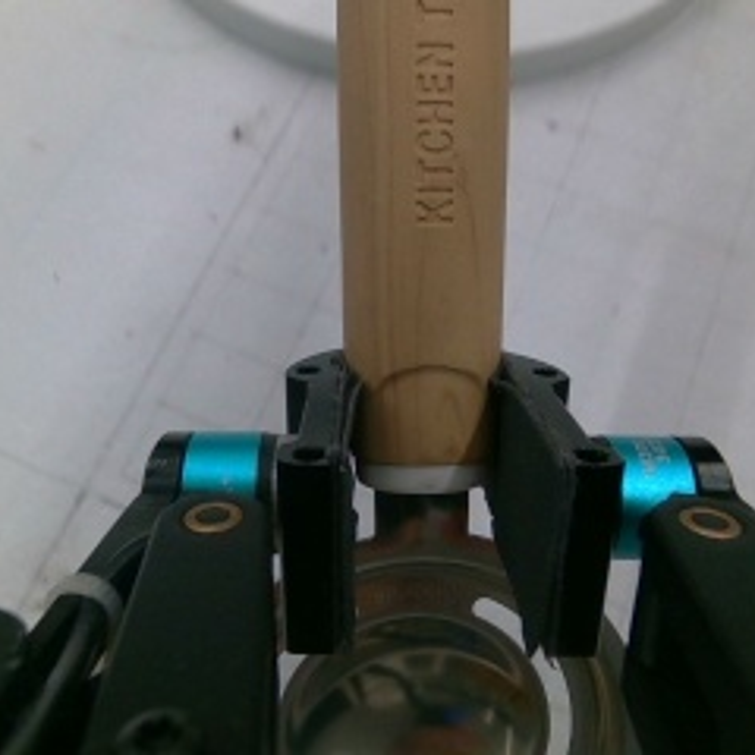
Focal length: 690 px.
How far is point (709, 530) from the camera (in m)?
0.07
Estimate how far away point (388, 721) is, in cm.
8.3
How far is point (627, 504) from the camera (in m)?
0.08
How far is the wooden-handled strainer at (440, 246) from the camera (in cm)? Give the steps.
Real size: about 2.2 cm
Edge pixels: (344, 246), (501, 246)
Apparent size = 501 - 344 = 157 px
Depth = focal length * real size / apparent size = 690 * 2.2 / 157 = 9.7 cm
